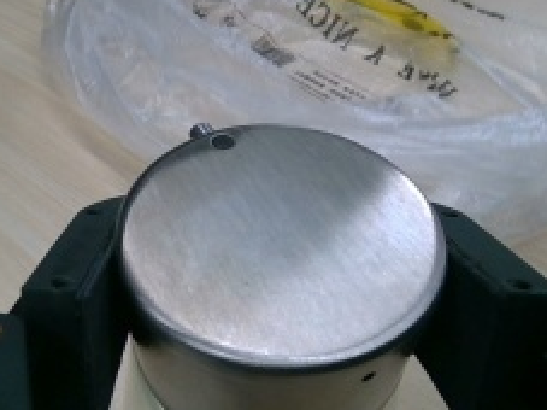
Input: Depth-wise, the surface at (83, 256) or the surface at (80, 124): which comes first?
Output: surface at (83, 256)
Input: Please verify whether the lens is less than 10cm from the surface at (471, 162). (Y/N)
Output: N
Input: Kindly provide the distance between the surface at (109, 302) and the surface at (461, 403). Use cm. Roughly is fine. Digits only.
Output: 5
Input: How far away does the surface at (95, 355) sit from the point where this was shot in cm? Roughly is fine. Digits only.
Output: 7
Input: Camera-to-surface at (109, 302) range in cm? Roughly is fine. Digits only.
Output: 7
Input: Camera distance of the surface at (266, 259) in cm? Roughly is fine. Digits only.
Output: 7
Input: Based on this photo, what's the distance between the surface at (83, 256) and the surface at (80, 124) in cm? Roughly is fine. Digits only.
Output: 24
